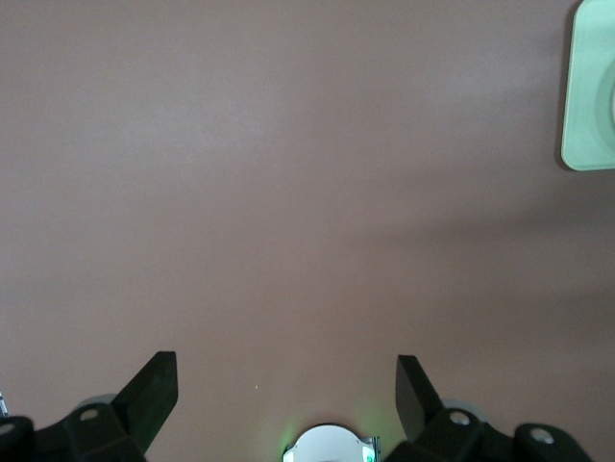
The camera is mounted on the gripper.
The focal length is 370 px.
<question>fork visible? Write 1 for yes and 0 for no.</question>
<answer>0</answer>
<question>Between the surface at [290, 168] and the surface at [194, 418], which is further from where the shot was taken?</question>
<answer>surface at [194, 418]</answer>
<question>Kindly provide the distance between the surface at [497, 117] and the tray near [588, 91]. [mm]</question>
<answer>146</answer>
